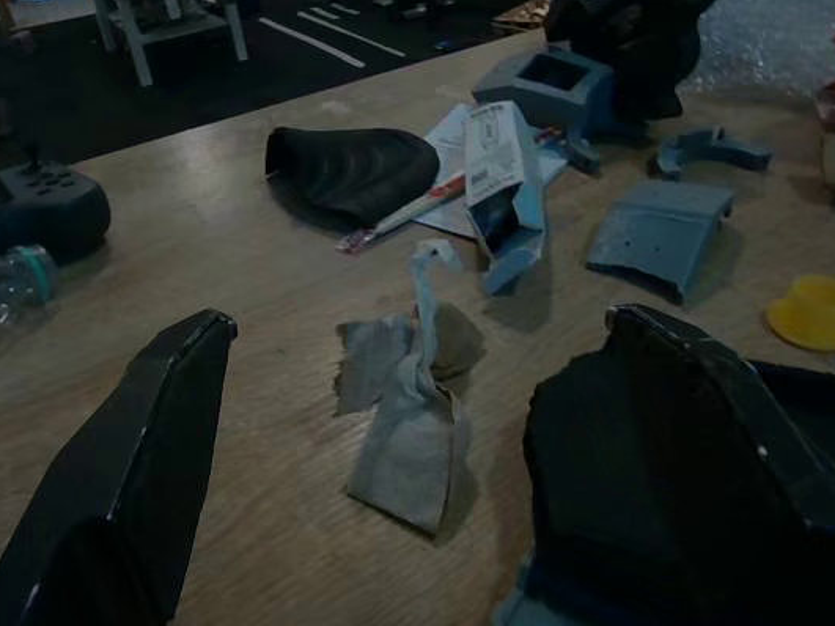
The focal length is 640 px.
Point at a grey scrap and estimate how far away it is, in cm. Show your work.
Pixel: (653, 236)
Opposite edges: (612, 210), (705, 246)
Apparent size = √((705 - 612)² + (246 - 210)²) = 100 px
Actual size ≈ 4.7 cm
Distance from the camera = focal length · actual size / apparent size = 640 · 4.7 / 100 = 30.1 cm
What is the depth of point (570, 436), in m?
0.204
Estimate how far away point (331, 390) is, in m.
0.258
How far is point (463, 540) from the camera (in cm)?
20.0
